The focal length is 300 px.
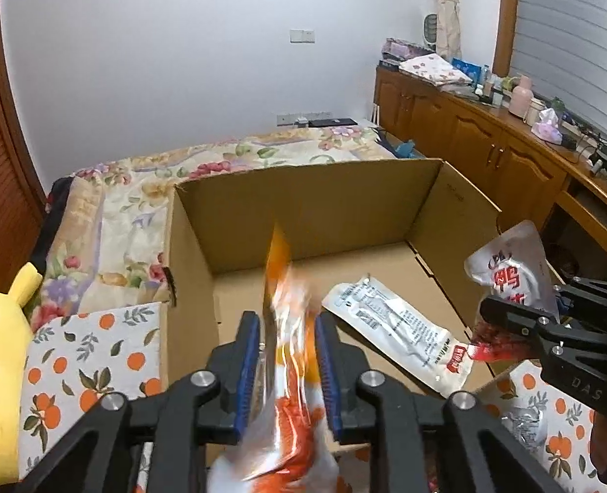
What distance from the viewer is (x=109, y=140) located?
1.561 meters

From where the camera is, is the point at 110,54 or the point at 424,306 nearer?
the point at 424,306

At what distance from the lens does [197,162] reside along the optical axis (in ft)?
3.586

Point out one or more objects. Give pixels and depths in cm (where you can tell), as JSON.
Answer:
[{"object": "cardboard box", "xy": [192, 261]}, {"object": "white sachet", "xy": [398, 334], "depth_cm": 27.2}, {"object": "orange snack pouch", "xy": [290, 413], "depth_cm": 8.8}]

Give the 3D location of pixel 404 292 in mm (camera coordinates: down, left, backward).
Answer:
(53, -115, -330)

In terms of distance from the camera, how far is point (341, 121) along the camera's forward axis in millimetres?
2056

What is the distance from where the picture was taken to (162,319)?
0.505ft

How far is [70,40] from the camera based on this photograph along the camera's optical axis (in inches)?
40.28

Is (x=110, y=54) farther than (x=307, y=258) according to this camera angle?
Yes

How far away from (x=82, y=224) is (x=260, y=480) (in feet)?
2.824

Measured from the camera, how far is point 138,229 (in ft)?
2.590

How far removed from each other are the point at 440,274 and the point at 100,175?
1124mm

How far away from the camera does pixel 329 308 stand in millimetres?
301

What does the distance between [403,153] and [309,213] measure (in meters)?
1.640

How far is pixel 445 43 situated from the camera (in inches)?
57.10

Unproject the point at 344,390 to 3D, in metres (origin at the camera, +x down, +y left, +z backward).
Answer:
(0.039, -0.012, -0.076)

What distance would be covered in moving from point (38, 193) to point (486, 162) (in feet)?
6.524
